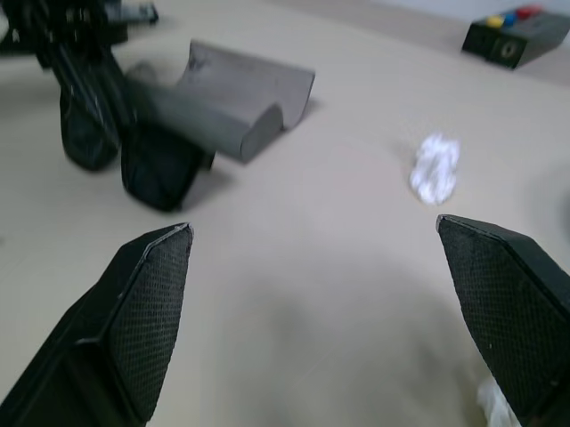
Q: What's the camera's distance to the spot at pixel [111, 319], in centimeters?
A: Approx. 5.8 cm.
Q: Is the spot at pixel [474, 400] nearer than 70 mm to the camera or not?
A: No.
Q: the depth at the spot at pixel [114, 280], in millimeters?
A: Approx. 65 mm.
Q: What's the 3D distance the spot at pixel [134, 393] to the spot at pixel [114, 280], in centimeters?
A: Approx. 2.1 cm.
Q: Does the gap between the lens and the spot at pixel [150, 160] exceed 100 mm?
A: Yes.
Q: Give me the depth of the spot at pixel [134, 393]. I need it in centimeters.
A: Approx. 6.3 cm.
